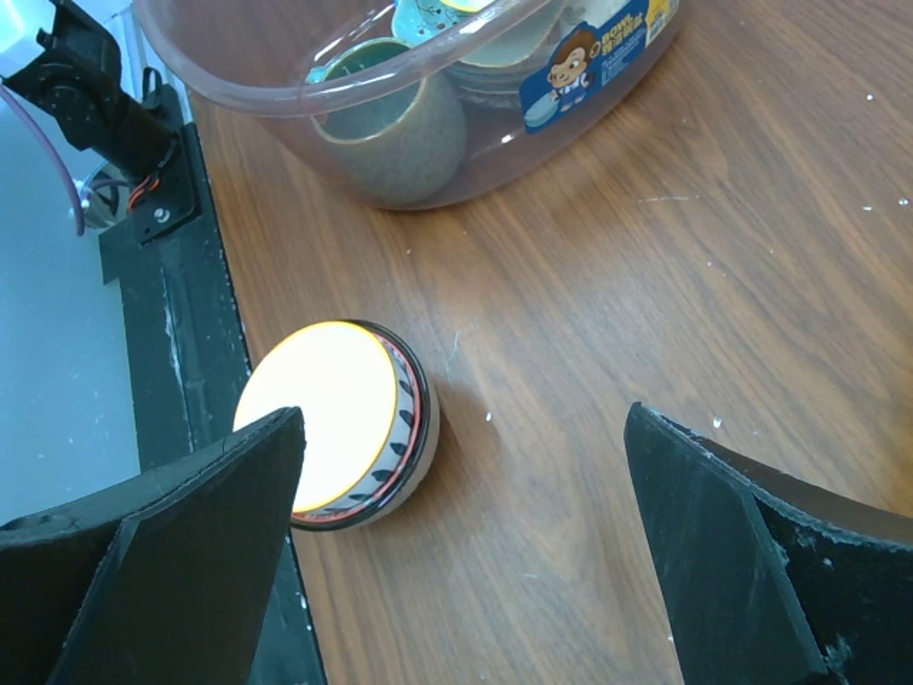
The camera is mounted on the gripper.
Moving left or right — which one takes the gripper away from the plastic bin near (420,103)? right
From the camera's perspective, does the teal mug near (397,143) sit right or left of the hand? left
